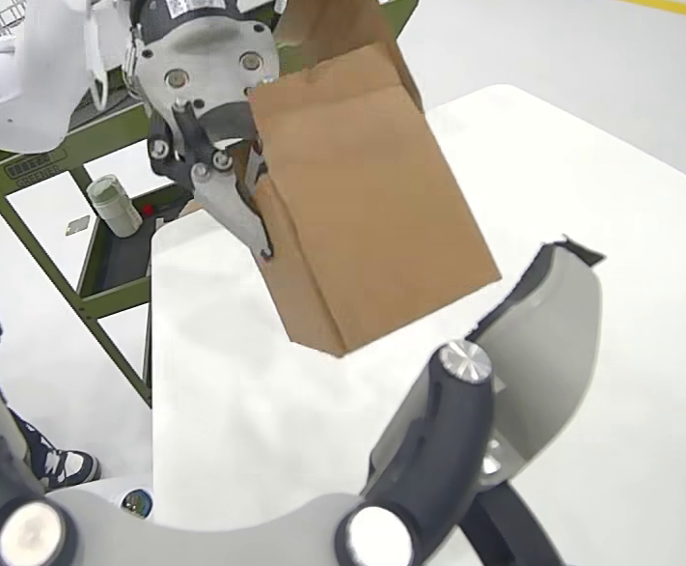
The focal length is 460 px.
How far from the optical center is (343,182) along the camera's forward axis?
0.653 ft

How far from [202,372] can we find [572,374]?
46.0cm

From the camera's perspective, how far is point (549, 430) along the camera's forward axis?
92 mm

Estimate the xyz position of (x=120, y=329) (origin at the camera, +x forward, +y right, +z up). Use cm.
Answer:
(136.9, -71.0, -16.8)

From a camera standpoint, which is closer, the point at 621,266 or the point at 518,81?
the point at 621,266

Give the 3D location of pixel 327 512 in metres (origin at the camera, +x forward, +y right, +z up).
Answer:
(0.066, -0.003, -0.031)

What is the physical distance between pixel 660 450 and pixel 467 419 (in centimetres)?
36.3

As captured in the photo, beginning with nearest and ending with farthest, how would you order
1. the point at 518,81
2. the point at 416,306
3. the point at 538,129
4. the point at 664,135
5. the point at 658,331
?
1. the point at 416,306
2. the point at 658,331
3. the point at 538,129
4. the point at 664,135
5. the point at 518,81

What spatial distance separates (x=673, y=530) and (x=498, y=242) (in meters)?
0.27

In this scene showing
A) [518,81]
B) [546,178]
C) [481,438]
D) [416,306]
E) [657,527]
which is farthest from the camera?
[518,81]

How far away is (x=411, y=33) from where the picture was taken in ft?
8.86

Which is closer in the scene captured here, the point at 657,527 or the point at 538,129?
the point at 657,527

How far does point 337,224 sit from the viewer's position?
0.646 ft

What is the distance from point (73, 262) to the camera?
1.70 m

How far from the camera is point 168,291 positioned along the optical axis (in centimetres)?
60.1

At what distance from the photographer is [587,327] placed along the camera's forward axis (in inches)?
3.71

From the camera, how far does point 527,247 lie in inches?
20.37

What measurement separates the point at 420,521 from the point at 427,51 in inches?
108.26

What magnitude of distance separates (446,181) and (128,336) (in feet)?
4.41

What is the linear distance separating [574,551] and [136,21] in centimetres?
41.8

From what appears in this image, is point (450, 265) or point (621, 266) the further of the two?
point (621, 266)

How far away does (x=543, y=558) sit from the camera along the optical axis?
0.286 ft

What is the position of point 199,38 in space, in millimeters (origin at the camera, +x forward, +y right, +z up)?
(204, -69, 117)
